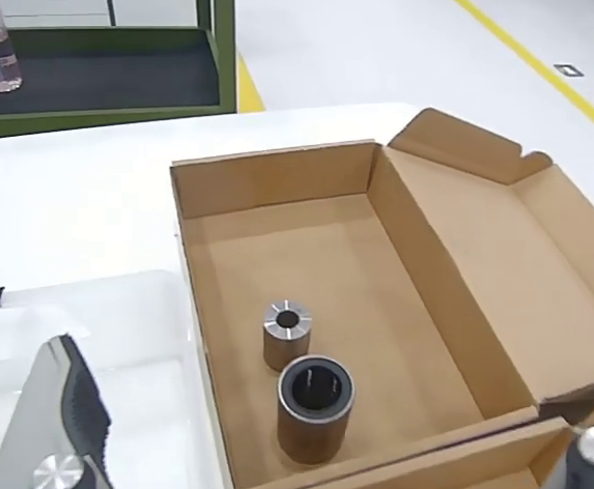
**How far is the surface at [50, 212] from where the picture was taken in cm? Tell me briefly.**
Close to 53.0 centimetres.

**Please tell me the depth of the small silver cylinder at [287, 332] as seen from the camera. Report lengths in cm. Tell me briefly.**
Approximately 37.3 centimetres.

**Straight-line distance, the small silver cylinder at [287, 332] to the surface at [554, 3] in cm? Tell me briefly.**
300.8 centimetres or so.

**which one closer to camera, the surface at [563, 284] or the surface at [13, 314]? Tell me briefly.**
Pretty sure it's the surface at [13, 314].

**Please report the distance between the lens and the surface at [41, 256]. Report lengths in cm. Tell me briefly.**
It's roughly 49.0 centimetres from the lens.

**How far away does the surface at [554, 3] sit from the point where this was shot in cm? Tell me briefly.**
The depth is 264.4 centimetres.

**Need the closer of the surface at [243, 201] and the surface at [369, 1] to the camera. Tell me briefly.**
Closer: the surface at [243, 201]

